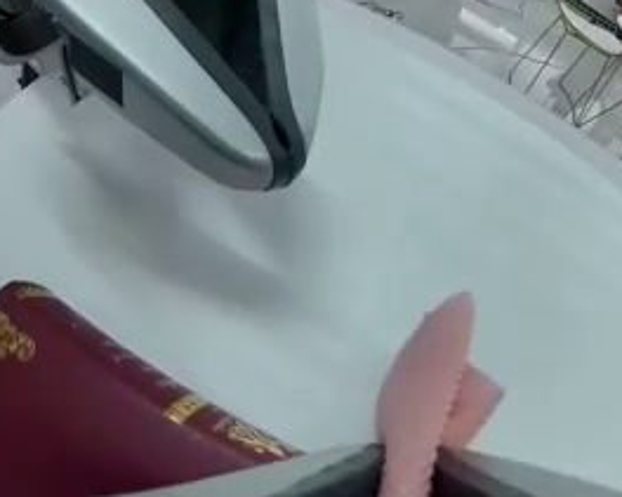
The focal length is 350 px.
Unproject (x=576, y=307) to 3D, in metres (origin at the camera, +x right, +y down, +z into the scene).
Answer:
(0.181, 0.040, 0.198)

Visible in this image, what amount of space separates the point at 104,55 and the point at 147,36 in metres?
0.014

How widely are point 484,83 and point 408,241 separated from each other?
19.5 cm

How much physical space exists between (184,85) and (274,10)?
0.043m

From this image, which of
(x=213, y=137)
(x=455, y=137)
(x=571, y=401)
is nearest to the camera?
(x=213, y=137)

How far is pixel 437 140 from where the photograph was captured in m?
0.252

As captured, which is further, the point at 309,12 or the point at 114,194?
the point at 114,194

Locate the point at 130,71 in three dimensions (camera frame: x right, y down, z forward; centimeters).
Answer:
(-5.5, -5.1, 9.9)

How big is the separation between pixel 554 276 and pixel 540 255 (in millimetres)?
18

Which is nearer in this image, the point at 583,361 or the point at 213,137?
the point at 213,137

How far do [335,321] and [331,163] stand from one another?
4.21 inches

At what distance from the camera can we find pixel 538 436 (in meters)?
0.161

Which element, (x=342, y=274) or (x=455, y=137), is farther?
(x=455, y=137)

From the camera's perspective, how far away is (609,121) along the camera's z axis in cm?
174.6

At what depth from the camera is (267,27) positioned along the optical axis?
0.378 ft

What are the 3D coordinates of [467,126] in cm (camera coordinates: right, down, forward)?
(12.3, -10.2, 26.1)

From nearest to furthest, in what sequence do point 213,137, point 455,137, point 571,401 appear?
point 213,137 → point 571,401 → point 455,137

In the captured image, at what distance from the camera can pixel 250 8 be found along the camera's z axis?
0.118m

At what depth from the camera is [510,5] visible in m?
2.276

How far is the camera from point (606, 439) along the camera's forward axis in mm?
157

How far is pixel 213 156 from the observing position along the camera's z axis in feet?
0.364

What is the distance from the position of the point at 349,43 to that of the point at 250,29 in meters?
0.218

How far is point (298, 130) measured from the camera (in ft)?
0.369
